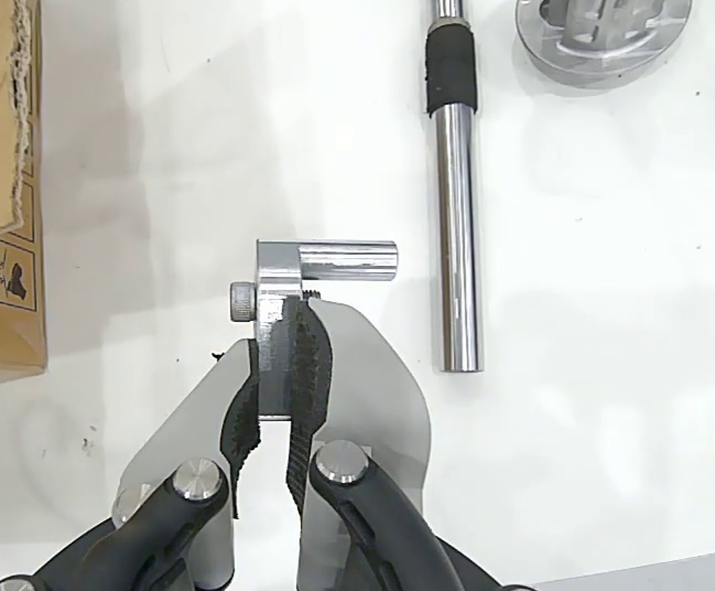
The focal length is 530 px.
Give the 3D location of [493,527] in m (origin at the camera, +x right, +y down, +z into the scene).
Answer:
(0.047, 0.084, 0.190)

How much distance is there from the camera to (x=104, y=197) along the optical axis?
0.270 metres

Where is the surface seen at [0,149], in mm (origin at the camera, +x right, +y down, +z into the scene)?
(-89, -36, 122)

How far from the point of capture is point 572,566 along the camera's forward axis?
18.1 centimetres

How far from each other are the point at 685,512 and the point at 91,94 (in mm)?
334

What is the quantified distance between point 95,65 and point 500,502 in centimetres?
30.2

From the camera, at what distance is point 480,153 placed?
0.712 ft

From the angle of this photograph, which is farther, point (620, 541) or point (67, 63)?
point (67, 63)

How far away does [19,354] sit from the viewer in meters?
0.243

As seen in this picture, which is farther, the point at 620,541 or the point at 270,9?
the point at 270,9

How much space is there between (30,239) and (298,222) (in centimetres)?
15.1

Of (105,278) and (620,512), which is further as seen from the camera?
(105,278)

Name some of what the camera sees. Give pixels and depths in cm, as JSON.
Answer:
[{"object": "rod", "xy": [448, 96], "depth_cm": 20.9}]

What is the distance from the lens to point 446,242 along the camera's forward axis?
0.201 m

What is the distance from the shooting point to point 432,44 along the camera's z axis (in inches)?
8.47

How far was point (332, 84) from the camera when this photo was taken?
242mm

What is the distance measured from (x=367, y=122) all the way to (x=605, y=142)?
0.095m

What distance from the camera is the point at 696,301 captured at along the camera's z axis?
7.42 inches
